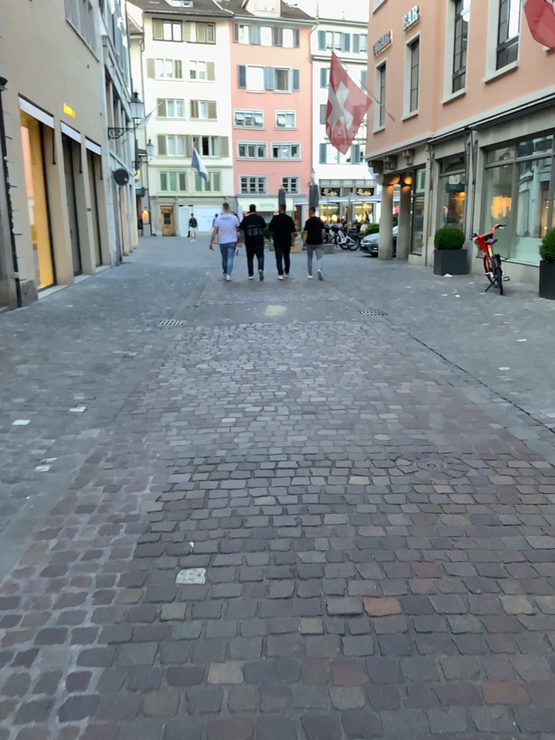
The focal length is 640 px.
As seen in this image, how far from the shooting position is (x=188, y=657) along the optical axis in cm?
192

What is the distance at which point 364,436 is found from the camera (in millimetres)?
3917

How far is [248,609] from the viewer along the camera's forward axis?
215 centimetres

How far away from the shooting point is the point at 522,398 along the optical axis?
4.70 metres

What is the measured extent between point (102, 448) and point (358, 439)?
5.04ft

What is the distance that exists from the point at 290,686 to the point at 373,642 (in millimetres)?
322

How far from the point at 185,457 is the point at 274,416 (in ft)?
3.01

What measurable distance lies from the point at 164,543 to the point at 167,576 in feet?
0.87

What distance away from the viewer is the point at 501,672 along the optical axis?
184 centimetres

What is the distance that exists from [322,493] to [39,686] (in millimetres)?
1575

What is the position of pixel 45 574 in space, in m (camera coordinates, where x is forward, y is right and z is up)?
(2.44, -0.88, -0.78)

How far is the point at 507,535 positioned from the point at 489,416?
177 cm

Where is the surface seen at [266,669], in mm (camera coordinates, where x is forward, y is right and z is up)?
(1858, -33, -865)

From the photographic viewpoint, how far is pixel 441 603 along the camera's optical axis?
2.17 m

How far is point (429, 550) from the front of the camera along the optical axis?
2.53m

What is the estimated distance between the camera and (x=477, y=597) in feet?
7.23

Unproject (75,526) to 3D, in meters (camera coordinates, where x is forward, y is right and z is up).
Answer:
(2.82, -0.89, -0.69)

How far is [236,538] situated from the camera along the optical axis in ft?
8.73
